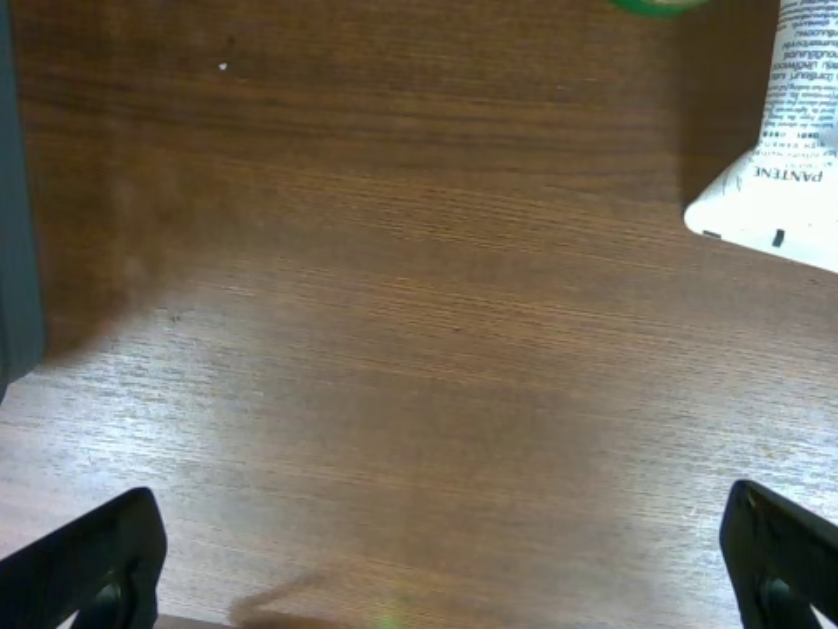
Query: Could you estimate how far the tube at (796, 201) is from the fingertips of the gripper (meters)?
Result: 0.184 m
